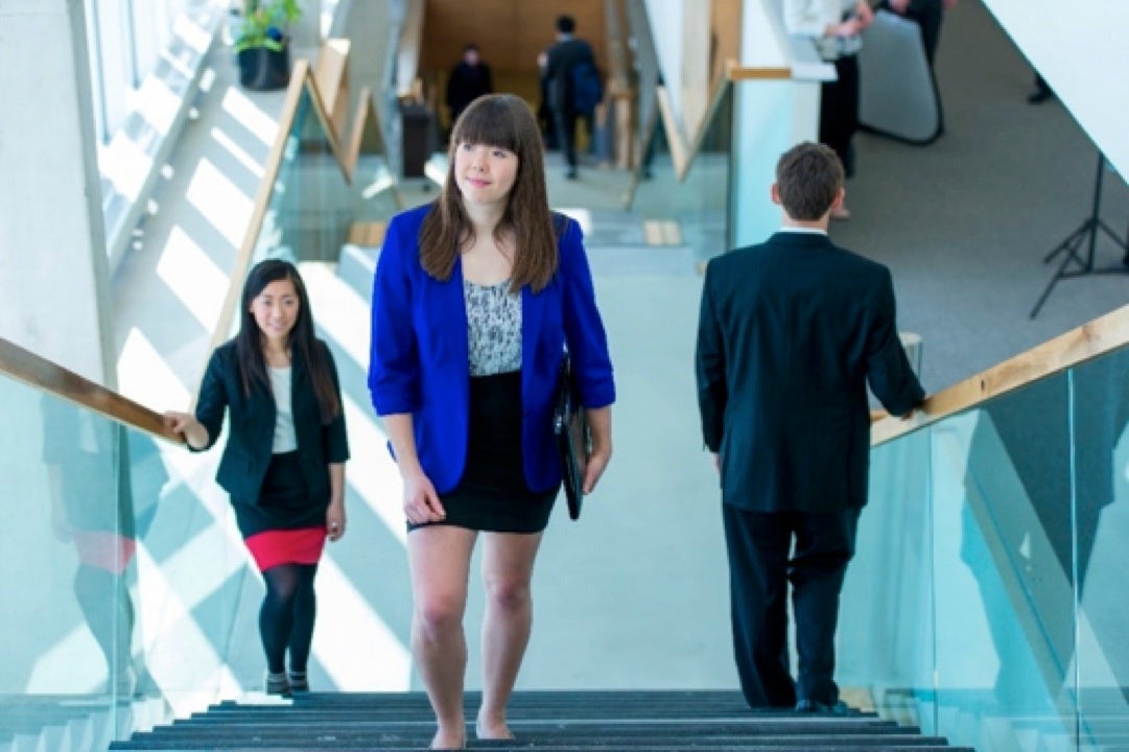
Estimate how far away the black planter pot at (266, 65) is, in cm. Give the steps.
Edge pixels: (237, 66), (289, 66)
Real size ≈ 31.2 cm
Size in the image = 289 − 237 = 52 px
Focal length ≈ 3310 px
Distance from the camera = focal length × real size / size in the image = 3310 × 31.2 / 52 = 1986.0 cm
